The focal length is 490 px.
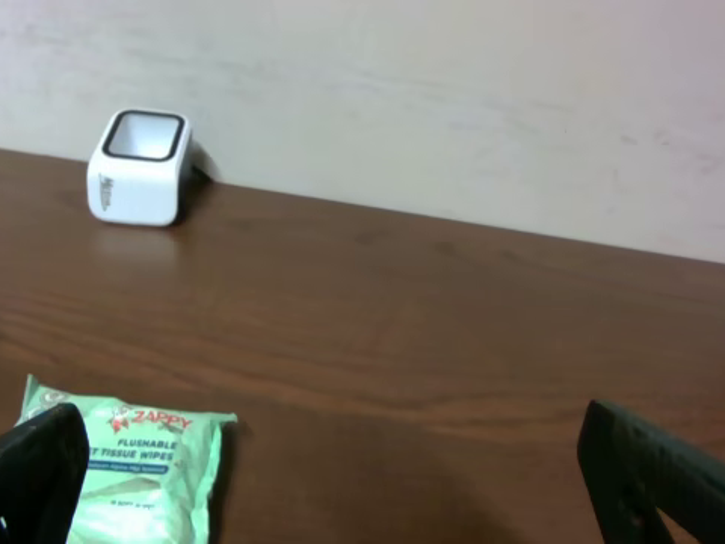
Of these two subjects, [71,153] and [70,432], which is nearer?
[70,432]

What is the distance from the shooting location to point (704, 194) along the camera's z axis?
60.1 centimetres

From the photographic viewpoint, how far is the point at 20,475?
7.0 cm

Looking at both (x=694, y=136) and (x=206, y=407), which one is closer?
(x=206, y=407)

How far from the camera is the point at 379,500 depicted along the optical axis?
0.266 metres

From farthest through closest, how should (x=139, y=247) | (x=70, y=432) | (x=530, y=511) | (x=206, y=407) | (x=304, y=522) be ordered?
(x=139, y=247) > (x=206, y=407) > (x=530, y=511) > (x=304, y=522) > (x=70, y=432)

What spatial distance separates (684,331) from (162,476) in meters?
0.473

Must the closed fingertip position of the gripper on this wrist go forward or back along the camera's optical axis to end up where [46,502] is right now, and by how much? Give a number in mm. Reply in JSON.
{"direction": "back", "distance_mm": 17}

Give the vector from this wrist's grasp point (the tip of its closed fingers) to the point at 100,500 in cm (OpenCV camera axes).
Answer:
(-11.1, 6.9, 11.7)

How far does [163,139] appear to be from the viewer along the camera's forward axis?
0.495 metres

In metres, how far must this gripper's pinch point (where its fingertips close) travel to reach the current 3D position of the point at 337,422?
0.223

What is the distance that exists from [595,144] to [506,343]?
29.8cm

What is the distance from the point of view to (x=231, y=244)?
0.480 meters

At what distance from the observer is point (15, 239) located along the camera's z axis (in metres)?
0.424

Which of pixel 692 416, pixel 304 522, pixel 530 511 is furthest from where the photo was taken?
pixel 692 416

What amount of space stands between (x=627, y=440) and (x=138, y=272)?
0.407 meters

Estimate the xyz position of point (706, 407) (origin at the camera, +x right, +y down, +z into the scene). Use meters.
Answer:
(0.257, 0.101, 0.385)

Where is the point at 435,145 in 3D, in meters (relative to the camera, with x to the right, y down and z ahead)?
(0.084, -0.147, 0.578)

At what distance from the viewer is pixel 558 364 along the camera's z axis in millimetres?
400

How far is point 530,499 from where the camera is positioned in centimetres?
28.5

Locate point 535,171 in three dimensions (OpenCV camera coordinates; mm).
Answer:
(202, -118, 590)

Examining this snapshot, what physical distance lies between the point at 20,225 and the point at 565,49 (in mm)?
579

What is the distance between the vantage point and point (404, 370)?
1.189 ft

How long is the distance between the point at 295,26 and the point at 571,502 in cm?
49.5

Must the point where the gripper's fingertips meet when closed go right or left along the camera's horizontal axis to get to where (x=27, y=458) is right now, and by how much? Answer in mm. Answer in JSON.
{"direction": "left", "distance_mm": 45}

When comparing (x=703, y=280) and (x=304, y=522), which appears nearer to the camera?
(x=304, y=522)

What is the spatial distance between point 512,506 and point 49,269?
39.1 cm
